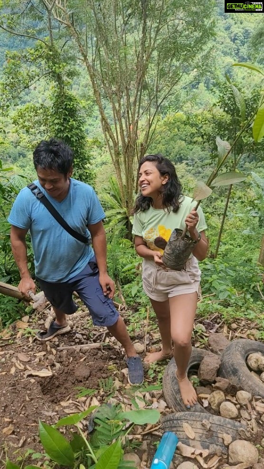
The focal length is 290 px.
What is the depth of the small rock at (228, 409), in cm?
185.4
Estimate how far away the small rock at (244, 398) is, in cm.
191.5
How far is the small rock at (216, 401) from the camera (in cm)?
193.8
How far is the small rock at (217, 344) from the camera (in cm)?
252.7
